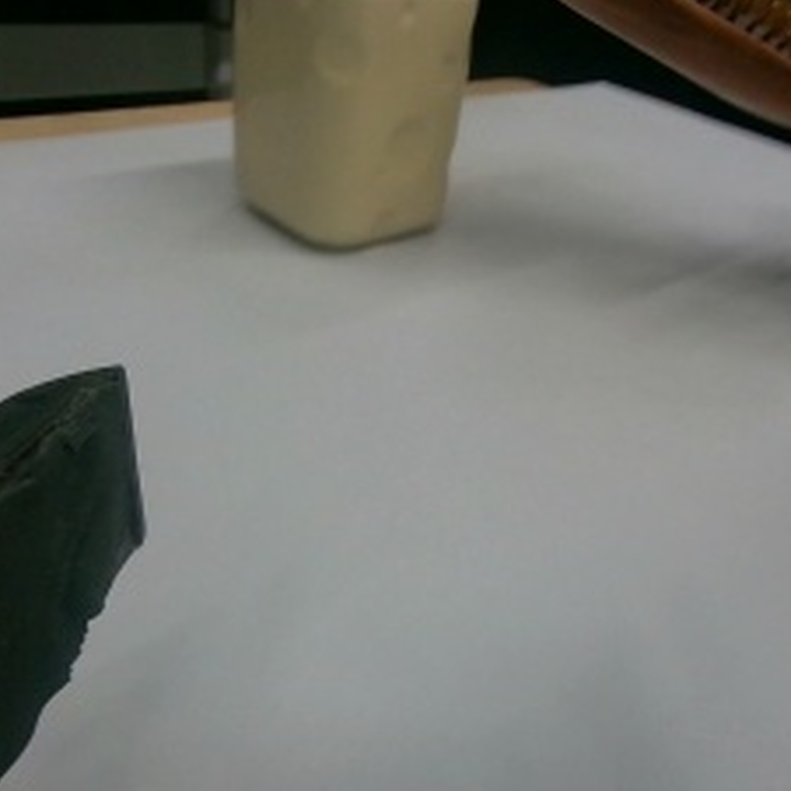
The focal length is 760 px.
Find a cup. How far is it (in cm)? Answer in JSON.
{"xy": [351, 19], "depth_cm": 28.6}
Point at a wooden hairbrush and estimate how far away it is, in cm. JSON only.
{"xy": [701, 8], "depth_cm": 31.2}
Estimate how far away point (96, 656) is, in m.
0.164
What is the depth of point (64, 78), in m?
1.615
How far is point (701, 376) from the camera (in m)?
0.304
